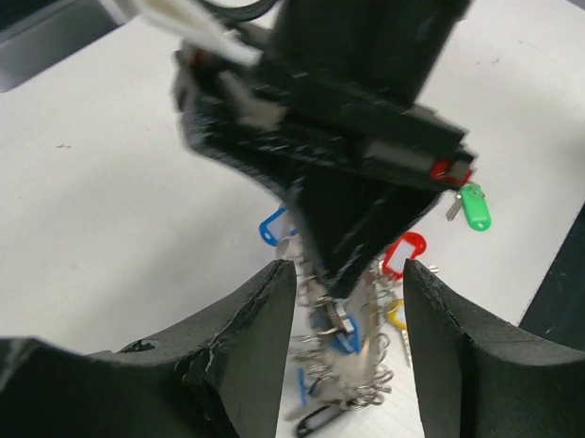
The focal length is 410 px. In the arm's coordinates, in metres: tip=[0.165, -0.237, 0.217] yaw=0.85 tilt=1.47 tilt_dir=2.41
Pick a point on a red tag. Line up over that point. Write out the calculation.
Red tag: at (409, 247)
Where the gripper would land: (328, 349)
Error right in the picture ≈ 0.074 m
Error up in the picture ≈ 0.118 m
Picture right, in the arm's axes = (cos(yaw), sin(yaw)) = (cos(0.85), sin(0.85)) = (0.660, 0.751)
Picture up, in the arm's axes = (-sin(yaw), cos(yaw)) = (-0.751, 0.660)
Move = error right × picture right + error up × picture up = 0.074 × (0.660, 0.751) + 0.118 × (-0.751, 0.660) = (-0.040, 0.133) m
Target = tip + move = (0.165, -0.237) + (-0.040, 0.133) = (0.125, -0.104) m
Distance to move = √((-0.040)² + 0.133²) = 0.139 m
Lined up before moving (within 0.02 m)? 0.139 ≥ 0.02, so no
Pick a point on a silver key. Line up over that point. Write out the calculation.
Silver key: at (456, 206)
Where the gripper would land: (328, 349)
Error right in the picture ≈ 0.124 m
Error up in the picture ≈ 0.165 m
Picture right, in the arm's axes = (cos(yaw), sin(yaw)) = (cos(0.85), sin(0.85)) = (0.660, 0.751)
Picture up, in the arm's axes = (-sin(yaw), cos(yaw)) = (-0.751, 0.660)
Move = error right × picture right + error up × picture up = 0.124 × (0.660, 0.751) + 0.165 × (-0.751, 0.660) = (-0.042, 0.202) m
Target = tip + move = (0.165, -0.237) + (-0.042, 0.202) = (0.123, -0.035) m
Distance to move = √((-0.042)² + 0.202²) = 0.206 m
Lined up before moving (within 0.02 m)? 0.206 ≥ 0.02, so no
